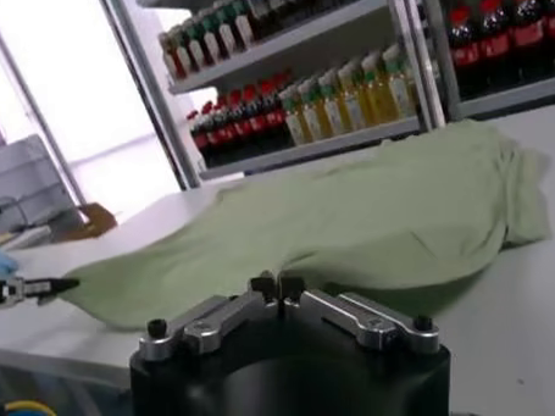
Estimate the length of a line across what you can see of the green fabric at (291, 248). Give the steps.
Physical size ~ 55.8 cm
Endpoints: (83, 308), (539, 177)
Size in pixels = sqrt((539 - 83)**2 + (308 - 177)**2) = 474 px
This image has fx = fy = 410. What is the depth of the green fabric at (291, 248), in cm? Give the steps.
Distance from the camera = focal length * physical size / size in pixels = 410 * 55.8 / 474 = 48.3 cm
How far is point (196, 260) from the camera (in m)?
0.576
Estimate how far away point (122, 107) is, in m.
2.671
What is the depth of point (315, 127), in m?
1.349
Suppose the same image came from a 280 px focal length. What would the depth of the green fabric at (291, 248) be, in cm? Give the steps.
Distance from the camera = focal length * physical size / size in pixels = 280 * 55.8 / 474 = 33.0 cm
